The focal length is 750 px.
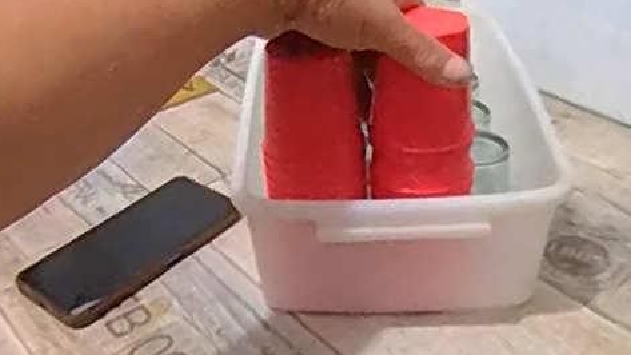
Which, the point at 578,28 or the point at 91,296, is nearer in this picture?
the point at 91,296

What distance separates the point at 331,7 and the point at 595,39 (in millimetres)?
412

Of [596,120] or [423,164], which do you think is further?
[596,120]

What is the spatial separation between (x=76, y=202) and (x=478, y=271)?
339 mm

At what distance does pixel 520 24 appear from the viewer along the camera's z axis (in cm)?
74.8

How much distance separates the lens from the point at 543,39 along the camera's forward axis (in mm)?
741

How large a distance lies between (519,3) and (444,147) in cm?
35.3

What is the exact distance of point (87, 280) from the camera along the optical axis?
534 millimetres

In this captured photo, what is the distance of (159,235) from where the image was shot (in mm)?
571

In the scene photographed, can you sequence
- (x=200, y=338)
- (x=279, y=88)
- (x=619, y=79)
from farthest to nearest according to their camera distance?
(x=619, y=79)
(x=200, y=338)
(x=279, y=88)

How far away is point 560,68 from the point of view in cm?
74.1

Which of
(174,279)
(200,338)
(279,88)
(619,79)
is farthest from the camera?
(619,79)

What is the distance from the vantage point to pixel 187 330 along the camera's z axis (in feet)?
1.630

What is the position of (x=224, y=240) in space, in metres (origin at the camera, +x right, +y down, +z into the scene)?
(-0.070, 0.049, 0.577)

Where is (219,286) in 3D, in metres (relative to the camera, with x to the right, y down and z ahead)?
(-0.069, 0.078, 0.534)

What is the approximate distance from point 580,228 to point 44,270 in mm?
400

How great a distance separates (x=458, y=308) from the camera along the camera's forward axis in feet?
1.636

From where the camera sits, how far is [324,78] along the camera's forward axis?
43.4 cm

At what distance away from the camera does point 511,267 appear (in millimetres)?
488

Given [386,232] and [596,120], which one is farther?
[596,120]

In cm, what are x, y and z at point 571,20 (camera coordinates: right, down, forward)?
(24.1, -14.7, 70.7)

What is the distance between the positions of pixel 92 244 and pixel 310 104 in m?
0.224

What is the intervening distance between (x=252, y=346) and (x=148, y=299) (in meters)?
0.090
